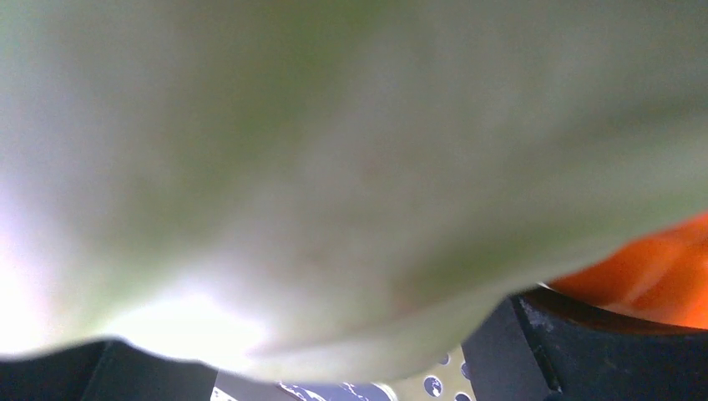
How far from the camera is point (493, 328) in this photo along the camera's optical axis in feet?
0.325

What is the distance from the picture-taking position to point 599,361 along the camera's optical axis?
5.8 cm

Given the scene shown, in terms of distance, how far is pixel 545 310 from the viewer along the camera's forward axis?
0.252 feet

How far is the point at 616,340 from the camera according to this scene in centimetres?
5.3

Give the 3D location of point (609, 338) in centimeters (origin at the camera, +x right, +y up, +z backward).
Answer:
(4.0, -2.1, -5.5)

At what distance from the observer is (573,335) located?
0.210 ft

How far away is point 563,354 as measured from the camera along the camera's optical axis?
6.7cm

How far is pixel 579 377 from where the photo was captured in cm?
6.3

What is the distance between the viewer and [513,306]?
0.291ft

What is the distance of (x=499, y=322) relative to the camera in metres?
0.095
